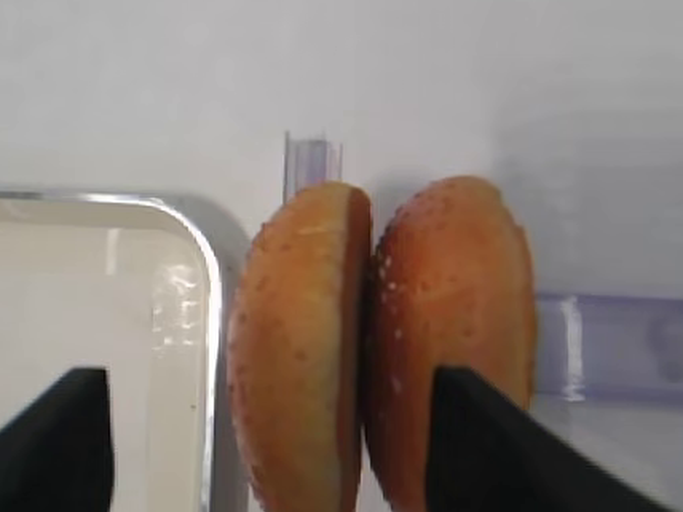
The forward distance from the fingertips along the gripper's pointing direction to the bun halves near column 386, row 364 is 2 inches.
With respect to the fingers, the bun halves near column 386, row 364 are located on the right.
